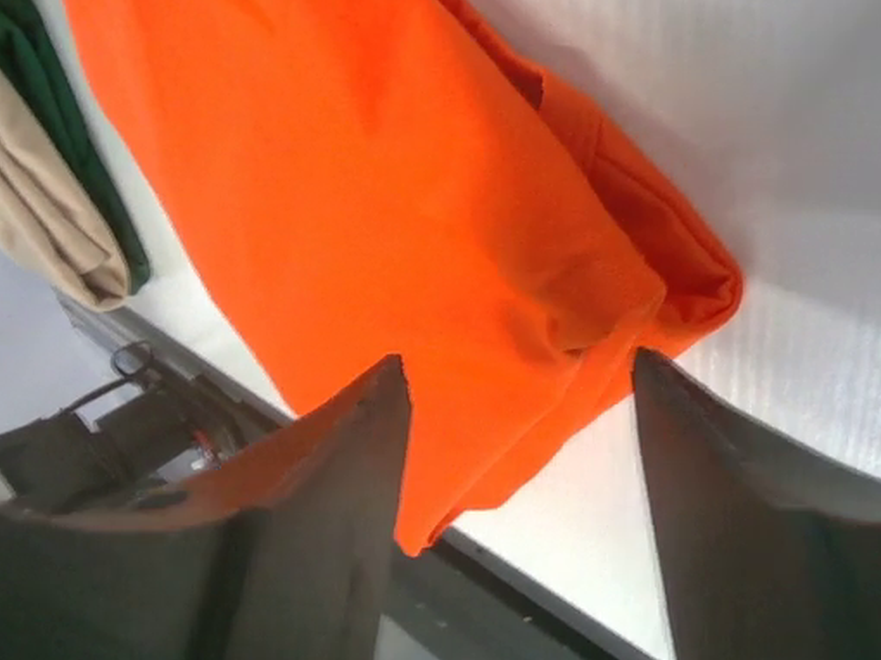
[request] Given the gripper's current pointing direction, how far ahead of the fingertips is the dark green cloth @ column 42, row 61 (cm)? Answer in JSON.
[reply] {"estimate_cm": 26.8}
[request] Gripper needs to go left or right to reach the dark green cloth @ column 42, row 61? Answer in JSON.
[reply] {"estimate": "left"}
